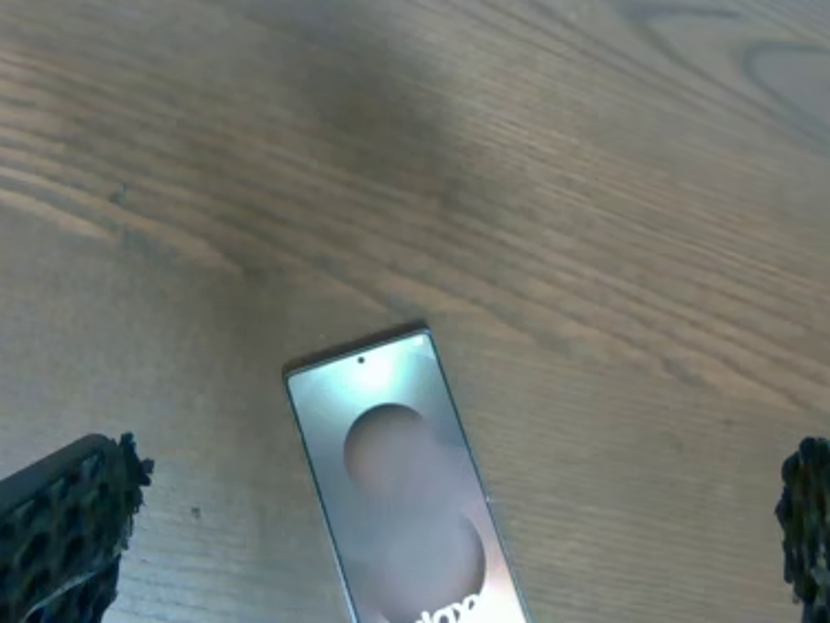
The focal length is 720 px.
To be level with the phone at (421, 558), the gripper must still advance 16.2 cm.
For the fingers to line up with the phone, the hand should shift 1.9 cm left.
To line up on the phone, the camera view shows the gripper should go down.
